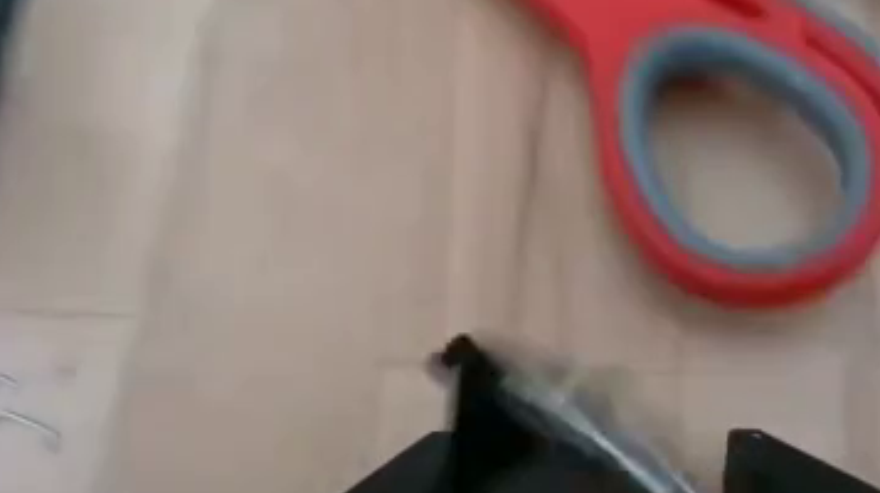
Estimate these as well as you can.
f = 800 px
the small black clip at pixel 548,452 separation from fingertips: 0.007 m
